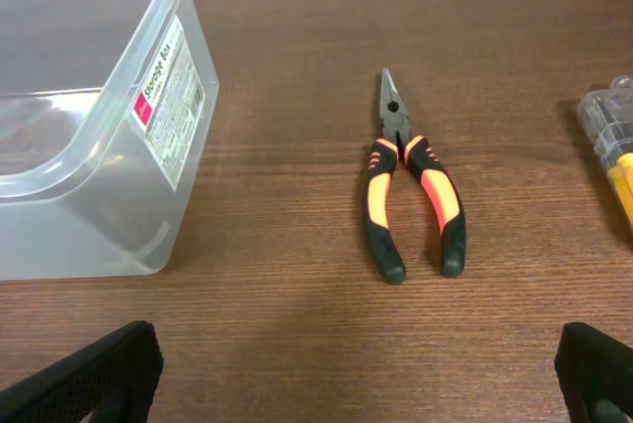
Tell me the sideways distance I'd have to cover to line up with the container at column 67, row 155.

Left by 11.2 cm.

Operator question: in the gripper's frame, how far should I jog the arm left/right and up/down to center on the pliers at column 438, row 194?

Right by 4.4 cm; down by 2.4 cm.

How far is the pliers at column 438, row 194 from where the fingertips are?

Roughly 14.3 cm.

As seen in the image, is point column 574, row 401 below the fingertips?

Yes.

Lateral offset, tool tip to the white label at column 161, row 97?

Left by 10.2 cm.

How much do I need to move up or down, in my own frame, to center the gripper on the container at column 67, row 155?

Up by 1.8 cm.

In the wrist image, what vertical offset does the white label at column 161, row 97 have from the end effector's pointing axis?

Up by 2.7 cm.

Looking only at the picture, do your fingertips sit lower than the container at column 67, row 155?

Yes.

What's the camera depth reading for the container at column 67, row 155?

Roughly 15.8 cm.

